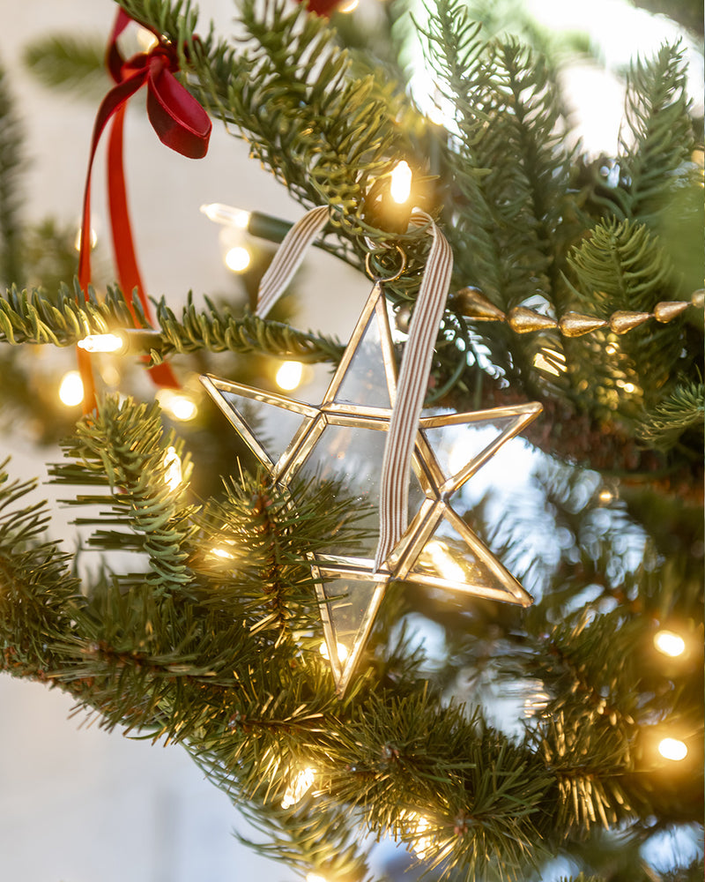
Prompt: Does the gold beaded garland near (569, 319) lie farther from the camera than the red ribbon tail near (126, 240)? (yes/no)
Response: no

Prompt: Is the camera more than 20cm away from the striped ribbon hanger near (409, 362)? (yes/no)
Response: yes

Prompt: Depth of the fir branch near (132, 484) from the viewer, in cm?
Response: 29.5cm

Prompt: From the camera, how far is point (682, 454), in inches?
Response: 14.9in

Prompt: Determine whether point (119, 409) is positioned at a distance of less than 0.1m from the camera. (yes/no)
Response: no

